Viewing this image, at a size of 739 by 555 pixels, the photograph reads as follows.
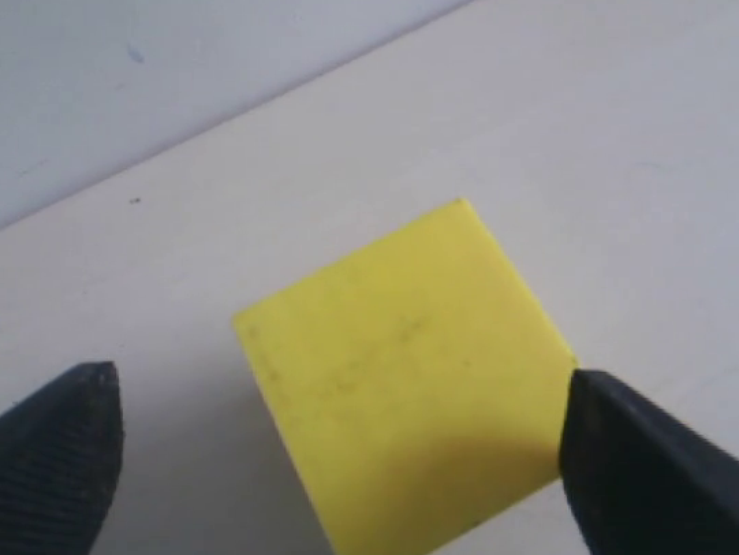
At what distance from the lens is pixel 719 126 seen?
21.9 cm

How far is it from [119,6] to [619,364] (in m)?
0.166

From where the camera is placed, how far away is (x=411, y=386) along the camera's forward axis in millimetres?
136

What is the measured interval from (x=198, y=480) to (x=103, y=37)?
0.123 meters

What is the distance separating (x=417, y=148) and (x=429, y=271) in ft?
0.292

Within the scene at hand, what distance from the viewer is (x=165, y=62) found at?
0.629 feet

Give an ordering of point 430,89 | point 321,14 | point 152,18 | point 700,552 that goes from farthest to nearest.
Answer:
point 430,89
point 321,14
point 152,18
point 700,552

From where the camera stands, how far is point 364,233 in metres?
0.214

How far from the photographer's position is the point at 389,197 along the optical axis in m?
0.217

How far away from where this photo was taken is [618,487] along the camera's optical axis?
4.08 inches

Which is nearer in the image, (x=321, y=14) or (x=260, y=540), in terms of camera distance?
(x=260, y=540)

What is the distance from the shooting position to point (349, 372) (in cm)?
13.7

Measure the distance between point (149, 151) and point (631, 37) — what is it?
170 millimetres

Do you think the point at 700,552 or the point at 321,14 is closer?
the point at 700,552

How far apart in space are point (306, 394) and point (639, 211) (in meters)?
0.129

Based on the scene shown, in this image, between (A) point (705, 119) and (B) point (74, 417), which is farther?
(A) point (705, 119)

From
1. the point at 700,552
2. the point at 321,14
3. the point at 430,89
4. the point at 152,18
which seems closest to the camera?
the point at 700,552

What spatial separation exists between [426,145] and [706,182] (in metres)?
0.087

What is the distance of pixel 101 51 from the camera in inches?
6.93

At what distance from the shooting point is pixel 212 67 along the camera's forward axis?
8.02 inches

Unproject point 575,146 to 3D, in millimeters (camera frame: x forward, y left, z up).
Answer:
(220, -67, 42)

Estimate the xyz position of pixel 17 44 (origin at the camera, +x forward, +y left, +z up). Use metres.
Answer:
(0.161, 0.087, 0.057)

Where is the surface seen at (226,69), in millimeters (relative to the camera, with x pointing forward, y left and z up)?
(207, 45, 66)
